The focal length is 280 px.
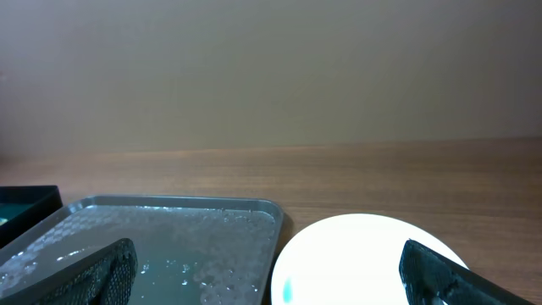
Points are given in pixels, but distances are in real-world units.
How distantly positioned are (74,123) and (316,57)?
0.651 meters

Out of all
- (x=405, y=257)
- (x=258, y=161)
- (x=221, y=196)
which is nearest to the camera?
(x=405, y=257)

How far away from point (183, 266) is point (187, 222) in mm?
89

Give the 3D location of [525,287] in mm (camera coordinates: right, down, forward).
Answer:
(246, 131, 262)

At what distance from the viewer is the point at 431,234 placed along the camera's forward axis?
1.109ft

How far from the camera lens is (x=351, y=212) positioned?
39.7 centimetres

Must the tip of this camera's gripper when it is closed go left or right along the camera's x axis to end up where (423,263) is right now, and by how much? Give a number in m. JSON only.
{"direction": "right", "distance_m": 0.046}

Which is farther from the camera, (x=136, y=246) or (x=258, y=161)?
(x=258, y=161)

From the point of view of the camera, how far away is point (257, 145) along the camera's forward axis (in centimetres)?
64.8

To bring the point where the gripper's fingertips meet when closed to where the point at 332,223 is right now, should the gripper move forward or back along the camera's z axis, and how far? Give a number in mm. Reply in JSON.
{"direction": "forward", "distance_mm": 236}

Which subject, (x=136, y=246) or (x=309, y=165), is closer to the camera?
(x=136, y=246)

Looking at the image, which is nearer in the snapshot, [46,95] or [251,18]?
[251,18]

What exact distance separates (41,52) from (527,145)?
105.1cm

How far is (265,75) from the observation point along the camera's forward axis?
571mm

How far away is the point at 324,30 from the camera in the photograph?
1.673ft

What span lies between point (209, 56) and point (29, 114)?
1.855ft

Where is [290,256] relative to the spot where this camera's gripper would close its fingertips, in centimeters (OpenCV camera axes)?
(2.4, 8.1, 20.8)

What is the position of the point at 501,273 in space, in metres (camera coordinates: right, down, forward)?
(0.238, 0.124, 0.278)

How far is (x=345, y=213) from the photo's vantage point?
15.62 inches

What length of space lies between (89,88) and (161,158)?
0.803 feet

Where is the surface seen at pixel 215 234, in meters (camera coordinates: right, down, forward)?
(-0.075, 0.117, 0.387)

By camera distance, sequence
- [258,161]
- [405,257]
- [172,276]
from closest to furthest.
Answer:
[405,257]
[172,276]
[258,161]

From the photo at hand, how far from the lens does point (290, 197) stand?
17.63 inches

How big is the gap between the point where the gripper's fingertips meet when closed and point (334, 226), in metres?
0.255

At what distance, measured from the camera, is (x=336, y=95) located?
560mm

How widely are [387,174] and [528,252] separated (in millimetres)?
205

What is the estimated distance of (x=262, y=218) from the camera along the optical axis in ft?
1.336
